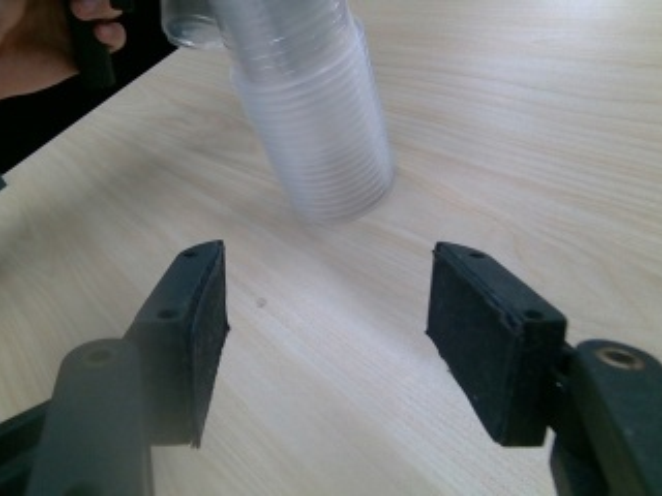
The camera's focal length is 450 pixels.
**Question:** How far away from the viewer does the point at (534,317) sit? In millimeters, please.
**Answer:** Depth: 76 millimeters.

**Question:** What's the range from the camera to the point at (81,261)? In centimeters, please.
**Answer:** 31.9 centimeters from the camera.

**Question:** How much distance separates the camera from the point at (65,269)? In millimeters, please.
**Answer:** It's 318 millimeters away.

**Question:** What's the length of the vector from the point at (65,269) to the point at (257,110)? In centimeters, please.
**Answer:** It's about 20.6 centimeters.

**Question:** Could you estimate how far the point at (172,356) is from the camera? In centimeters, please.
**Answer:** Looks like 7.0 centimeters.

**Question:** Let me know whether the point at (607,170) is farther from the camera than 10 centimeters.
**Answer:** yes

